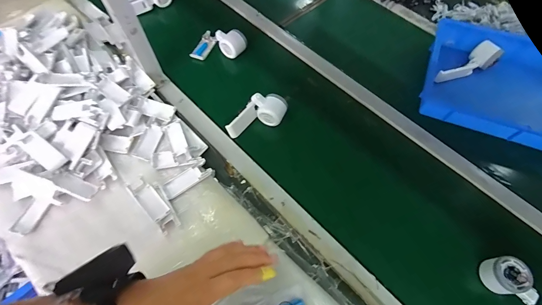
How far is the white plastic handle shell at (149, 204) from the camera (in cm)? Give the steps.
Edge pixels: (136, 177), (176, 225)
True span ≈ 12.5 cm
Apparent span = √((176 - 136)² + (225 - 177)²) = 62 px
Focal length ≈ 290 px
Depth = focal length × true span / apparent span = 290 × 12.5 / 62 = 58.5 cm
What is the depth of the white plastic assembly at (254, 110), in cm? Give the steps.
Edge pixels: (224, 126), (287, 108)
True span ≈ 15.2 cm
Apparent span = √((287 - 224)² + (126 - 108)²) = 66 px
Depth = focal length × true span / apparent span = 290 × 15.2 / 66 = 66.8 cm
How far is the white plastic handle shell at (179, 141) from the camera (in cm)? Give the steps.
Edge pixels: (171, 123), (185, 162)
True span ≈ 9.2 cm
Apparent span = √((185 - 171)² + (162 - 123)²) = 41 px
Depth = focal length × true span / apparent span = 290 × 9.2 / 41 = 65.1 cm
